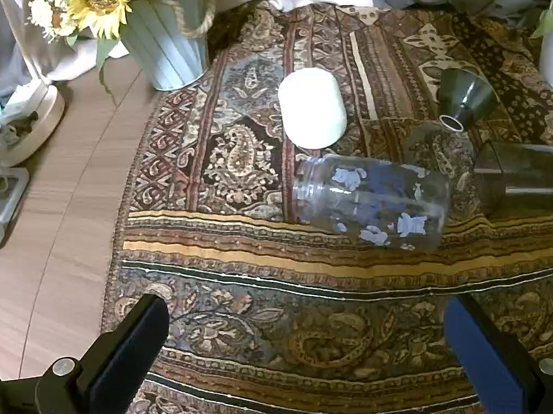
[request] Any idea how wide the white cup is? [cm]
[reply] 6
[request] Estimate the distance that separates the sunflower pot at (172, 59) and the white cup at (311, 103). [cm]
[reply] 22
[request] Is it the white cup or the patterned cloth at (305, 380) that's farther from the camera?
[reply] white cup
